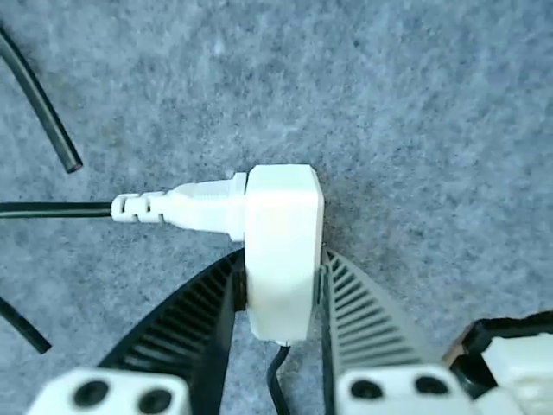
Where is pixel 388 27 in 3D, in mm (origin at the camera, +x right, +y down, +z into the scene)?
(31, -51, 110)

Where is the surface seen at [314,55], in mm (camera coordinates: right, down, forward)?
(11, -44, 114)

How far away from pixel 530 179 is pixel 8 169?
0.566 ft

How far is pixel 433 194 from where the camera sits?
4.96 inches

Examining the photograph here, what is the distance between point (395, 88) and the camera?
4.55 inches

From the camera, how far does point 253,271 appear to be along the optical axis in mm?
115

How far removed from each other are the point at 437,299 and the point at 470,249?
22mm

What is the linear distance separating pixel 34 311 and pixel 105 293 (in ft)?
0.109

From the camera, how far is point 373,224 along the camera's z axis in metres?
0.132

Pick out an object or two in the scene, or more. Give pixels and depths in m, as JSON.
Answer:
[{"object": "grey mat", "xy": [423, 104], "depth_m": 0.117}]

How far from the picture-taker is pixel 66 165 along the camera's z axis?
0.125 m

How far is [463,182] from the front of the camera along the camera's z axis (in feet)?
0.406

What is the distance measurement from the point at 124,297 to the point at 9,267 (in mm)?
46

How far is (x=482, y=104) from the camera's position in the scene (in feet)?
0.378

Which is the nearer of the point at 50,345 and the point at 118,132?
the point at 118,132

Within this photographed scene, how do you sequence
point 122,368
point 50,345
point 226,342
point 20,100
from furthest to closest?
point 50,345
point 20,100
point 226,342
point 122,368

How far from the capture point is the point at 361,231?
13.3cm

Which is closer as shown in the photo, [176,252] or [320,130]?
[320,130]
